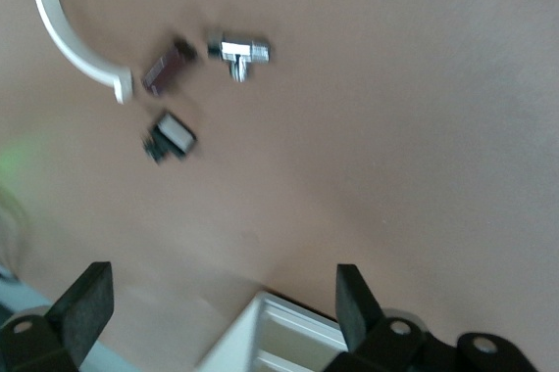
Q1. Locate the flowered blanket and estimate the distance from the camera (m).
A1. Not in frame

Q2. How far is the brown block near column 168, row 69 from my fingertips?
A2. 0.260 m

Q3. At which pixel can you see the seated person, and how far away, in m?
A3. Can't see any seated person

